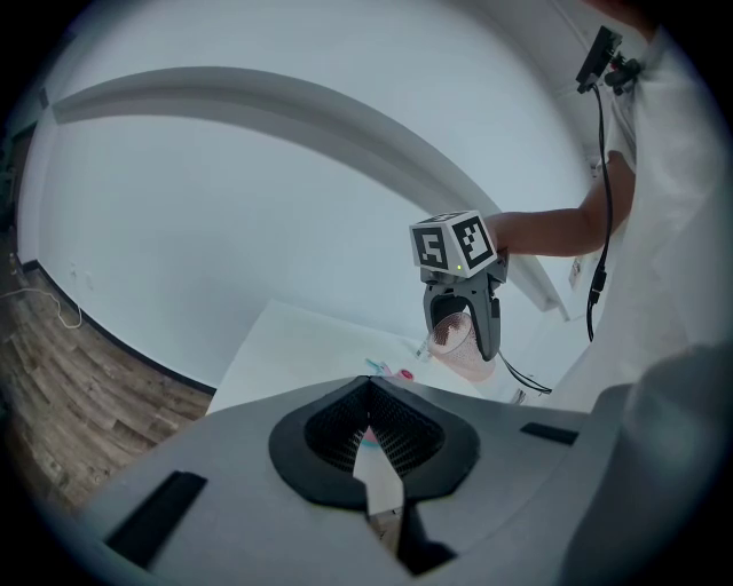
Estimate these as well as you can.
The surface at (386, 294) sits 76cm from the camera.
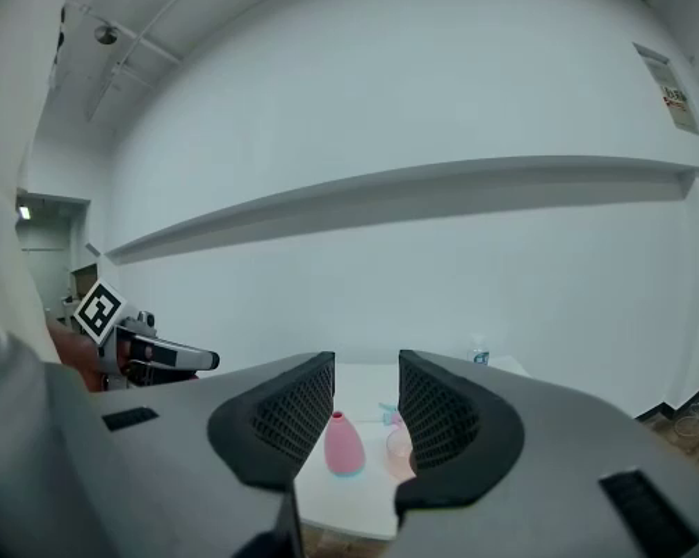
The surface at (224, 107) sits 88cm from the camera.
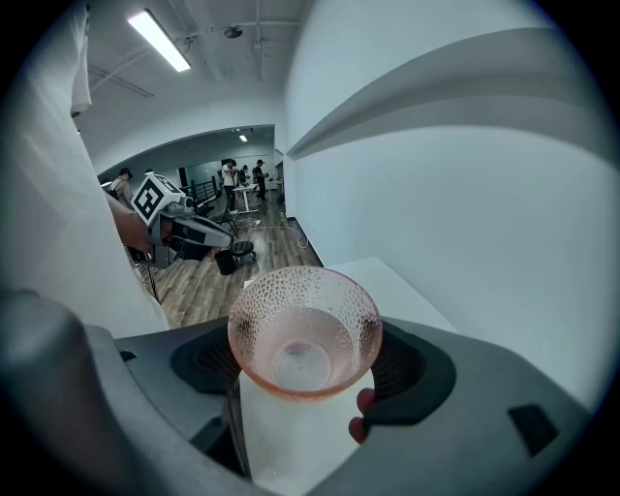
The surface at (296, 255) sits 219cm from the camera.
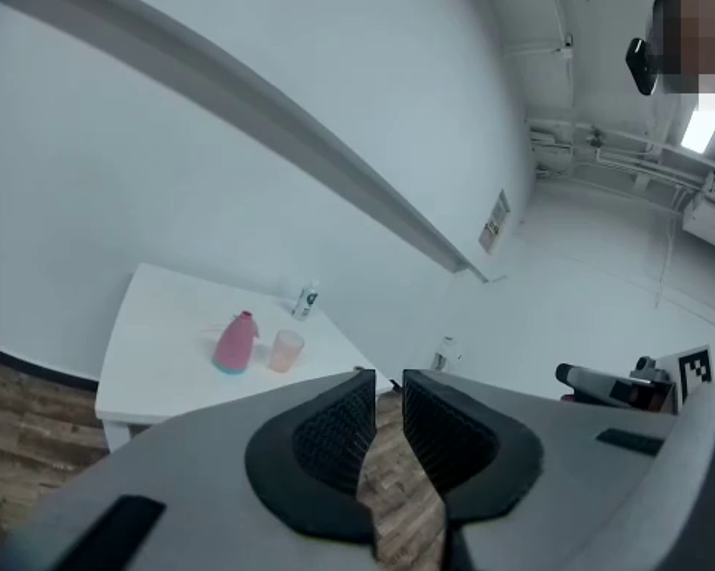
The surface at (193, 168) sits 68cm from the camera.
